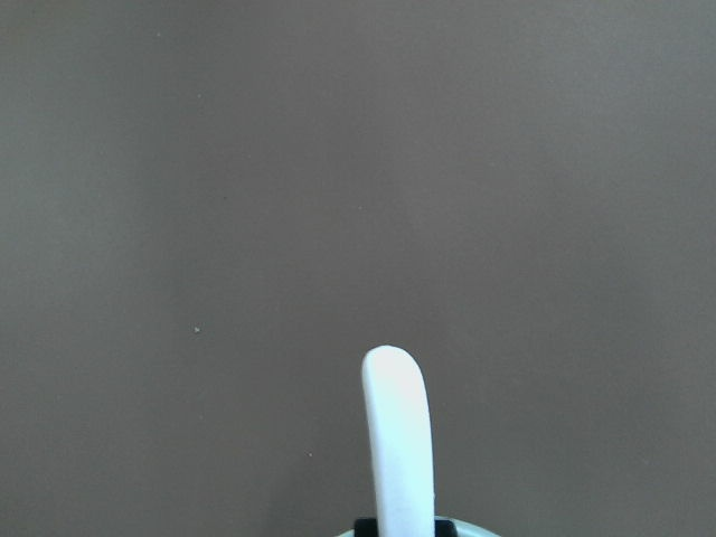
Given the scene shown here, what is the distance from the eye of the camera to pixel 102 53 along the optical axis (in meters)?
0.35

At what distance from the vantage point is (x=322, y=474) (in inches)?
10.25

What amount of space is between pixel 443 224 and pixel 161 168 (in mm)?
181

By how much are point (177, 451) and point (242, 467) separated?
0.137 feet

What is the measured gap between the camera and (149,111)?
332mm

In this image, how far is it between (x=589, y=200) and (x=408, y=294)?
9.5cm

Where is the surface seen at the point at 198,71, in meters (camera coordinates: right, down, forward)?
(-0.101, -0.123, 0.324)

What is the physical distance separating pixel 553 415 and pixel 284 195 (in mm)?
178

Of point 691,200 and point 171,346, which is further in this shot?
point 171,346

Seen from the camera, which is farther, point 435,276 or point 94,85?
point 94,85

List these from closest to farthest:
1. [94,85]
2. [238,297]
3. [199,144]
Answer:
1. [238,297]
2. [199,144]
3. [94,85]

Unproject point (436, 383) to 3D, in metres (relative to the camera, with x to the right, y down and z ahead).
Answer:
(0.037, 0.056, 0.249)

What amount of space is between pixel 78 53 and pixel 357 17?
20.5 cm

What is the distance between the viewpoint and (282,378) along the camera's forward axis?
0.28 metres

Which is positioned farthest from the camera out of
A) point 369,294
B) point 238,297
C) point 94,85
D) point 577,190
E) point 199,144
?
point 94,85

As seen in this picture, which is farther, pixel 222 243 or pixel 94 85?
pixel 94 85

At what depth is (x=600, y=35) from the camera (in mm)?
249

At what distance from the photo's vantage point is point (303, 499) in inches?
10.29

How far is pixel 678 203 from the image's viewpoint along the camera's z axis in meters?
0.23

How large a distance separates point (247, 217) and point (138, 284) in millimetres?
82

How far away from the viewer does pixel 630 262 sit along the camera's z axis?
0.23m

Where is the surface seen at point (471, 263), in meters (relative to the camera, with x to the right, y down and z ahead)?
(0.055, -0.002, 0.252)

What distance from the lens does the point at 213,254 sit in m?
0.30
